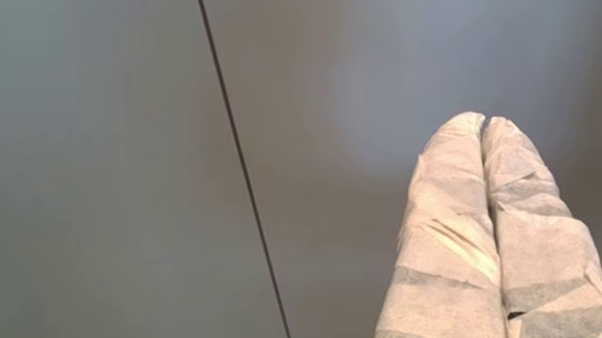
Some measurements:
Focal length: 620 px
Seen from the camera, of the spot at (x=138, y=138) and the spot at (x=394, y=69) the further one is the spot at (x=138, y=138).
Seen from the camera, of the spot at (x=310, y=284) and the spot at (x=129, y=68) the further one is the spot at (x=310, y=284).
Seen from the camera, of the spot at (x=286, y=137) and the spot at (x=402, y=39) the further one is the spot at (x=286, y=137).
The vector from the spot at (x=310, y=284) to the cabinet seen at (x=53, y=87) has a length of 15.3 inches.
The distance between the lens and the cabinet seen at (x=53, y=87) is 27.0 inches.
